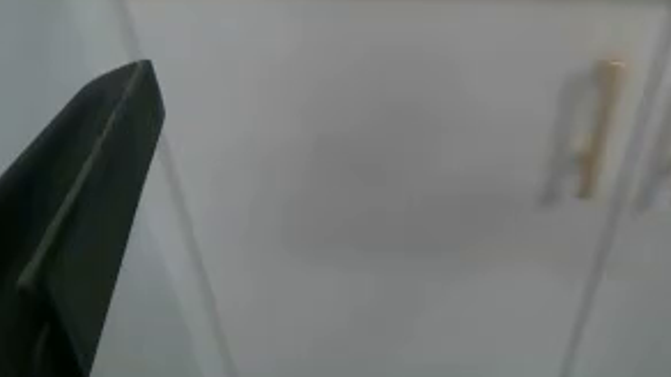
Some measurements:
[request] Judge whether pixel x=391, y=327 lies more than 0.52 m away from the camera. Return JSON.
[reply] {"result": true}
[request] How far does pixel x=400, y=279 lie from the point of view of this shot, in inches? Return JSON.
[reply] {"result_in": 29.8}
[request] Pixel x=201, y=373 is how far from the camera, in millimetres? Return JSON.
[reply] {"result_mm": 951}
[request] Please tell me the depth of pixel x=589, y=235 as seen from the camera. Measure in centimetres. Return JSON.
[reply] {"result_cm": 67.0}
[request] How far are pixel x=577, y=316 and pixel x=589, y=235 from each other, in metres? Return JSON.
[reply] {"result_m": 0.131}
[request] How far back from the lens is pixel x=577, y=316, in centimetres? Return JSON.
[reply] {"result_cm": 76.5}
